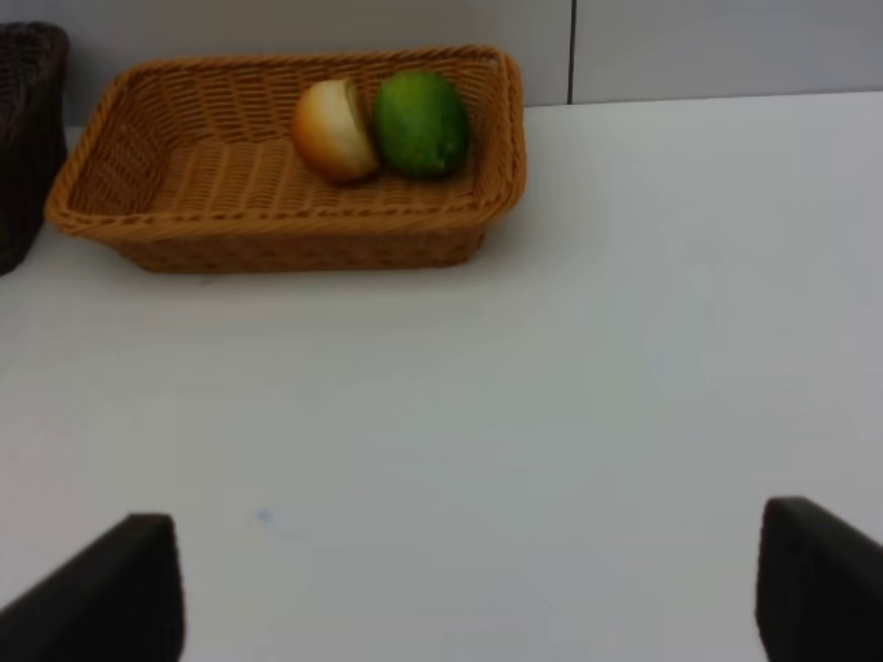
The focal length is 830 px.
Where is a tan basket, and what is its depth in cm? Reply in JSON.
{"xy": [140, 193], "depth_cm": 55.6}
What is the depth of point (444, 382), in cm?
45.0
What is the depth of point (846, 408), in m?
0.42
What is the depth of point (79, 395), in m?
0.46
